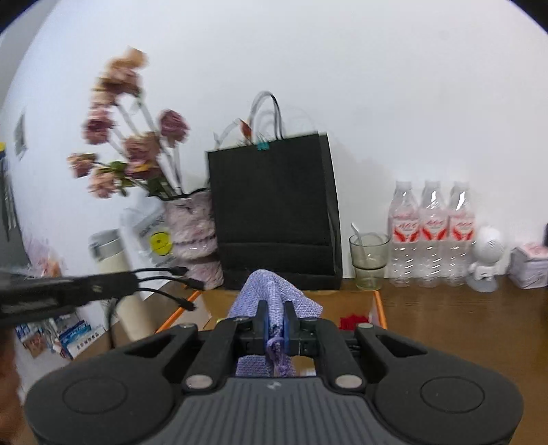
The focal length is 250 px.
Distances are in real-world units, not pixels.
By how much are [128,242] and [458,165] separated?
1025mm

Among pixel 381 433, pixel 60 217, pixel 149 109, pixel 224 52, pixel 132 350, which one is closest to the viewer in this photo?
pixel 381 433

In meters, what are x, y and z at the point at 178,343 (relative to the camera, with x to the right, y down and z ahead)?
(-0.031, 0.031, 0.074)

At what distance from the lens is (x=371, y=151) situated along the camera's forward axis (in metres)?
0.466

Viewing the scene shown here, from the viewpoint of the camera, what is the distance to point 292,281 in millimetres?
515

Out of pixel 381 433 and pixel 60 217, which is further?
pixel 60 217

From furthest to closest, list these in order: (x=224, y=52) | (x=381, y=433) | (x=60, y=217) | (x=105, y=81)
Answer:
1. (x=60, y=217)
2. (x=224, y=52)
3. (x=105, y=81)
4. (x=381, y=433)

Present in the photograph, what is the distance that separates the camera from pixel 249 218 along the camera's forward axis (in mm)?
506

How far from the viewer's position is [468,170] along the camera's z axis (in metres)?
0.398

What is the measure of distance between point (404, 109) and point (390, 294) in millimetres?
381

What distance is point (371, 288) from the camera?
1.681ft

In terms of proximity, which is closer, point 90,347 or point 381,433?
point 381,433

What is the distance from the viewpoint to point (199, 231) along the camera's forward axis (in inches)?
22.17

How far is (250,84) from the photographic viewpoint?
1.591 feet

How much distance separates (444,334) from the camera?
33.9 cm

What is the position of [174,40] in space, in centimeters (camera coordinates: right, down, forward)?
(-27.4, -56.1, 48.2)

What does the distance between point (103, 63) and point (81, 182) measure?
51.5cm

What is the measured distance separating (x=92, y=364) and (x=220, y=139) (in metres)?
0.546

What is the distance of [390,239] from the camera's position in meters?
0.486

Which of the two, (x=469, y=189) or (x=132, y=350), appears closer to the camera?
(x=132, y=350)

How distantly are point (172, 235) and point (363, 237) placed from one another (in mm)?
439

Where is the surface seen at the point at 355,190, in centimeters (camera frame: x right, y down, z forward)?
(17.0, -11.9, 51.3)

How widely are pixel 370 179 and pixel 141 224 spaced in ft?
1.980
